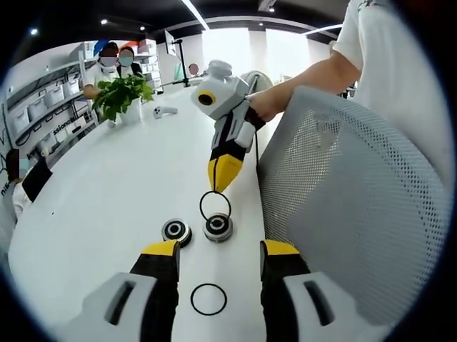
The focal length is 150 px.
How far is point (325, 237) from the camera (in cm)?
13.9
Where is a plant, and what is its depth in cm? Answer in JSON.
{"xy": [116, 95], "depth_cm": 54.0}
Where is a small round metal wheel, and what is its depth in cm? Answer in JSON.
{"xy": [218, 228], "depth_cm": 19.2}
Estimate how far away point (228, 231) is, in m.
0.19
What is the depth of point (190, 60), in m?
4.19
